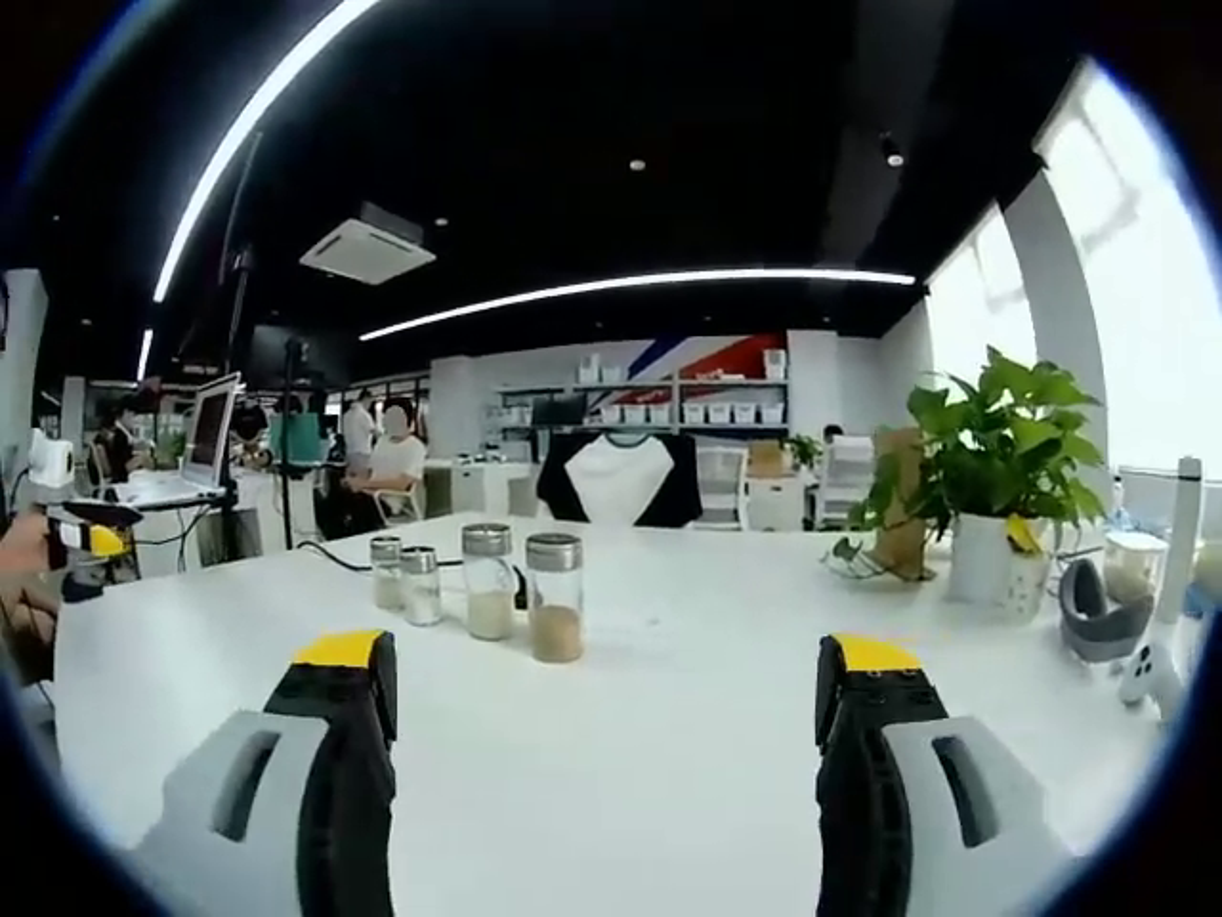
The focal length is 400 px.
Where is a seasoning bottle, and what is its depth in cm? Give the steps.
Pixel: (554, 554)
Edge pixels: (532, 598), (582, 597)
Size in the image = √((582 - 532)² + (598 - 597)²) = 50 px
Real size ≈ 4.7 cm
Distance = focal length · real size / size in the image = 400 · 4.7 / 50 = 37.6 cm
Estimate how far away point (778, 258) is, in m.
3.491
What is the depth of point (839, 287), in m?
3.897
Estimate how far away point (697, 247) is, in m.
3.426
